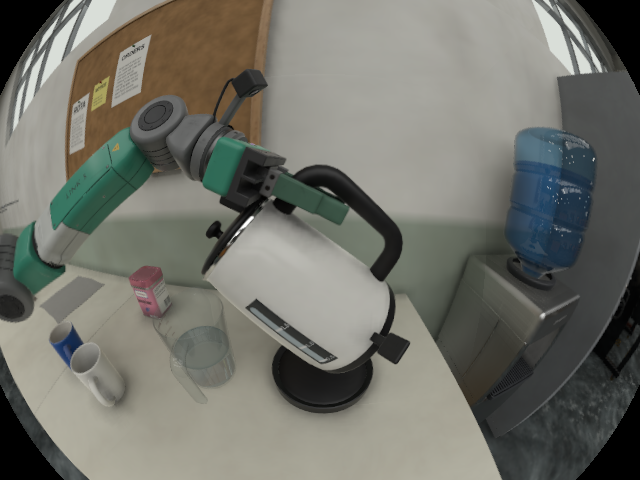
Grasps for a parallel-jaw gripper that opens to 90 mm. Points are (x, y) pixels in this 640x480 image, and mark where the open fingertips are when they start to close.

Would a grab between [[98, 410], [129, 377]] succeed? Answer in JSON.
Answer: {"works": false, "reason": "misses"}

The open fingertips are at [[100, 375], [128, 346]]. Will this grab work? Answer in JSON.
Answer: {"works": false, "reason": "finger_hits_object"}

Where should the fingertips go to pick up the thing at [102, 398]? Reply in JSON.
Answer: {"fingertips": [[85, 392], [114, 362]]}

